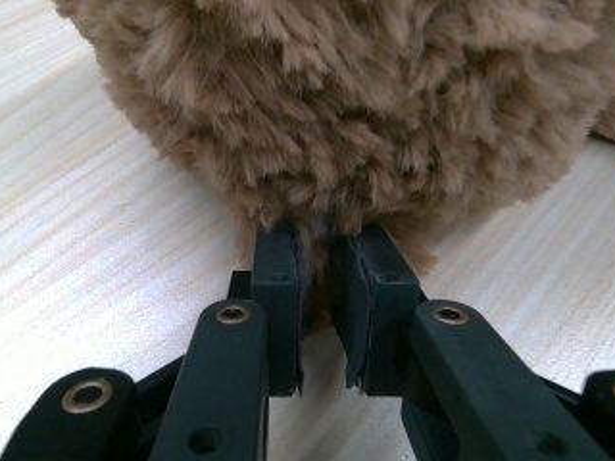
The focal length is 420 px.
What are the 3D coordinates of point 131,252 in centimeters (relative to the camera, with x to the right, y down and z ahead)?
(-5.1, 0.6, 11.8)

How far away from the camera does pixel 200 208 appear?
0.414 feet

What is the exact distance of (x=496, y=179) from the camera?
8.1cm

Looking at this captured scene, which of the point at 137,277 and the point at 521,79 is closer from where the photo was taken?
the point at 521,79

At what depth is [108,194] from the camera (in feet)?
0.421

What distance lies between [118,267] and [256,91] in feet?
0.236

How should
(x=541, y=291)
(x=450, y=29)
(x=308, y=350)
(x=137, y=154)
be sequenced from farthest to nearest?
(x=137, y=154) > (x=541, y=291) > (x=308, y=350) > (x=450, y=29)

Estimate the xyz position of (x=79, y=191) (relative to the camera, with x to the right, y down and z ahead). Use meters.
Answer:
(-0.073, -0.013, 0.129)

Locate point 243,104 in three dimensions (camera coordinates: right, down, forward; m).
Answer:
(-0.011, -0.021, 0.068)

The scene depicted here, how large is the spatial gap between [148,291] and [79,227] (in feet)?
0.107

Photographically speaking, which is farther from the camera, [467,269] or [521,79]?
[467,269]

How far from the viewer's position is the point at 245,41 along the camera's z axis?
6.1 cm

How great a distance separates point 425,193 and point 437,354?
3.3cm

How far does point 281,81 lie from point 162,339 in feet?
0.232

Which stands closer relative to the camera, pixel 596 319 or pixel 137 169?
pixel 596 319

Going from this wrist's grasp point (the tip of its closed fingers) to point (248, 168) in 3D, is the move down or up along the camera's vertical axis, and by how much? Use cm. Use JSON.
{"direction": "up", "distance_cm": 1.9}

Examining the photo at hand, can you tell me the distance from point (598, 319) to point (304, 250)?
0.263ft

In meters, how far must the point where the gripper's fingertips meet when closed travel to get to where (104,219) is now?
0.066

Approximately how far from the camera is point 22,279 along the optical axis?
0.112 m

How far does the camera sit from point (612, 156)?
0.139m

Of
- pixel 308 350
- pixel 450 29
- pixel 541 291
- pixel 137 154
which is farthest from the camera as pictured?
pixel 137 154

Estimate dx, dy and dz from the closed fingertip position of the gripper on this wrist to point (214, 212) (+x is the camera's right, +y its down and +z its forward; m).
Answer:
(-0.031, -0.013, 0.012)

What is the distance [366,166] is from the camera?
0.249ft

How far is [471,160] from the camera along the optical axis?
0.260ft

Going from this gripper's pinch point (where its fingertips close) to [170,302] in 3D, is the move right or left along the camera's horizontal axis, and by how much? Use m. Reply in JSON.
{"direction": "left", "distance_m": 0.039}

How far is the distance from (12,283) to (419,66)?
0.387ft

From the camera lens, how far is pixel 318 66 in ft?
0.226
